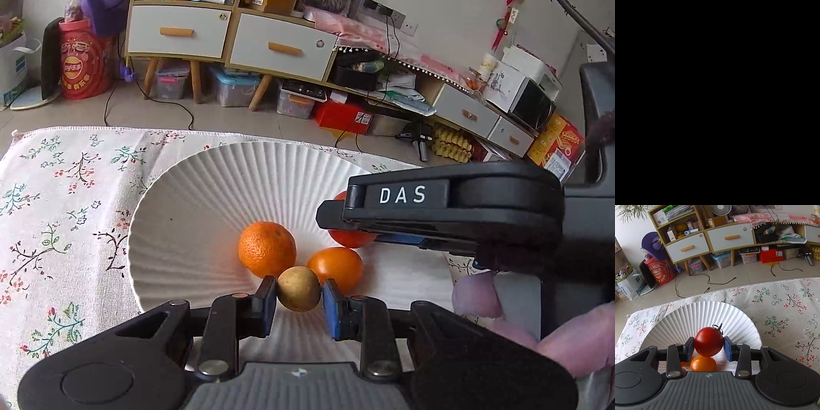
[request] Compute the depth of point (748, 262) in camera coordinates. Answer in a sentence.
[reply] Point (748, 262) lies at roughly 1.018m from the camera.
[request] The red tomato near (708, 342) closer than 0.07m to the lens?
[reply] No
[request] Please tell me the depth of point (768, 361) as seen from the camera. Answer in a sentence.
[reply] Point (768, 361) is at a depth of 0.065m.
